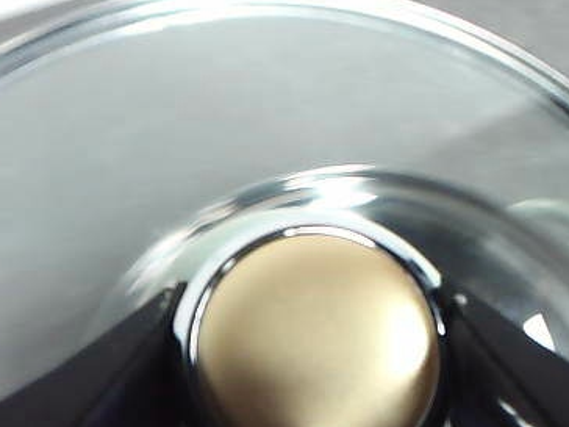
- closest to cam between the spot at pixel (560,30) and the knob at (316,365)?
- The knob at (316,365) is closest.
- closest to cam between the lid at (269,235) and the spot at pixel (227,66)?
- The lid at (269,235) is closest.
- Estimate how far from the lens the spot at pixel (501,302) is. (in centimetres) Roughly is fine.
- Looks like 21 centimetres.
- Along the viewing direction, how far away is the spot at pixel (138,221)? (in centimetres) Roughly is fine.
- The depth is 53 centimetres.
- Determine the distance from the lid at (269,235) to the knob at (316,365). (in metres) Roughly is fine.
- Estimated: 0.02 metres.
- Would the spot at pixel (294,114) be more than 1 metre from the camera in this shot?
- No
